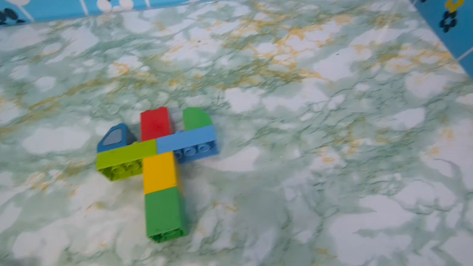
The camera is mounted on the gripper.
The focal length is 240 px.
Question: Measure the blue brick at column 192, row 144 to the green brick at column 166, row 218, straight line.
A. 49 mm B. 31 mm C. 76 mm
Answer: C

Question: I'm curious how long the blue brick at column 192, row 144 is.
A. 63 mm B. 127 mm
Answer: A

